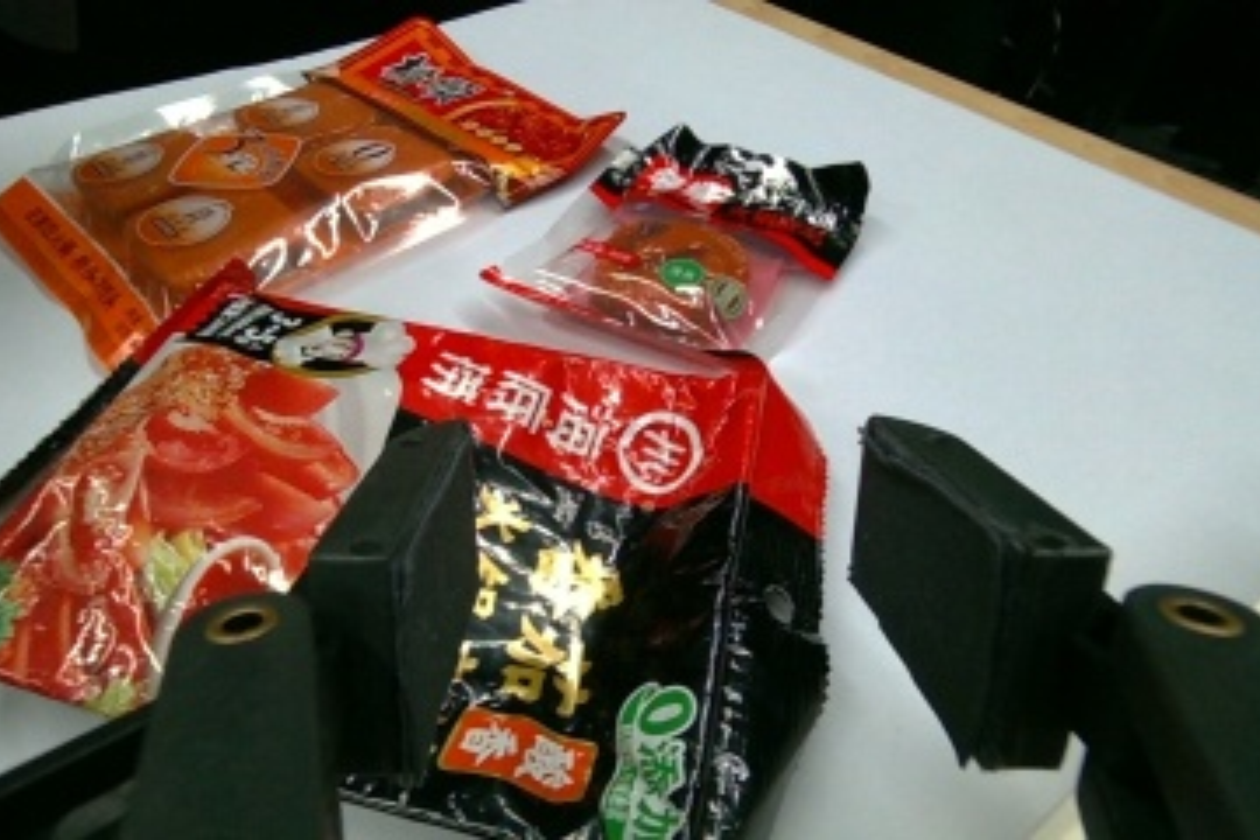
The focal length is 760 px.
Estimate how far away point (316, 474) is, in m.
0.202
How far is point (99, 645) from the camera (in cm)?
17.1
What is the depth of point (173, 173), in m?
0.331
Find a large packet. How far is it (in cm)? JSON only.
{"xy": [320, 176], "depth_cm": 33.4}
